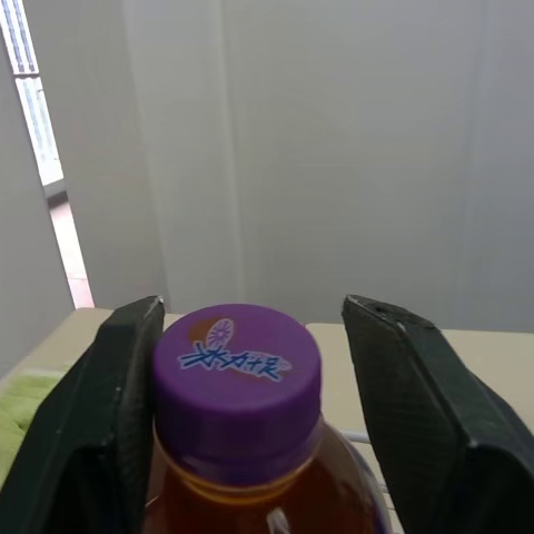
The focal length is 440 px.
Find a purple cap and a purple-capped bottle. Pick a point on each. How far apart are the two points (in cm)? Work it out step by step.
Purple cap: at (236, 366), depth ~ 7.2 cm
Purple-capped bottle: at (249, 462), depth ~ 6.7 cm
Gap in the image plane ~ 1.4 cm
Depth gap = 7.2 - 6.7 = 0.5 cm
Straight-line distance = sqrt(gap in the image plane**2 + depth gap**2) = sqrt(1.4**2 + 0.5**2) = 1.5 cm
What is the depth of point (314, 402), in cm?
6.9
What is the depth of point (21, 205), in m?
0.741
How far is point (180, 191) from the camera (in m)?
0.814
